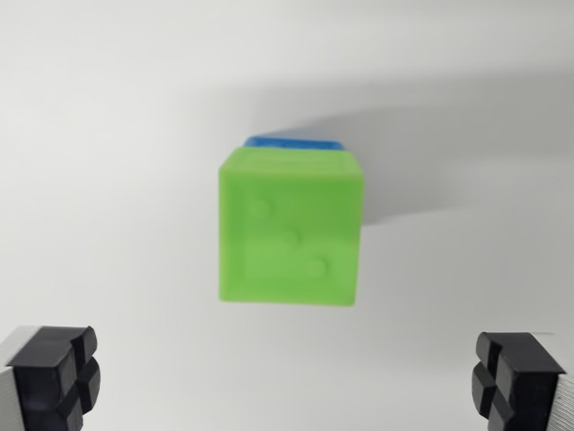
> I want to know how far the spot at 101,56 is from the camera. Use cm.
26.4 cm.
> Roughly how far is the spot at 171,285 from the spot at 445,120 in the actual scene? Use cm.
19.2 cm.
> Could you estimate how far the spot at 486,191 is from the camera? Use cm.
28.1 cm.
